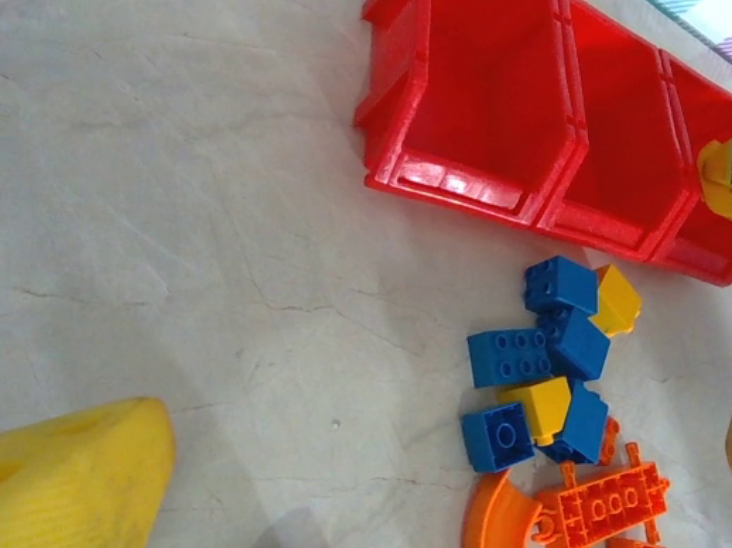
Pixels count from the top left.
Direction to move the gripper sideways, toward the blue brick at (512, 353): right.
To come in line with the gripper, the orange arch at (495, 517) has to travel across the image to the left.
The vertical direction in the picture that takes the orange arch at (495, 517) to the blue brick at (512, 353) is up.
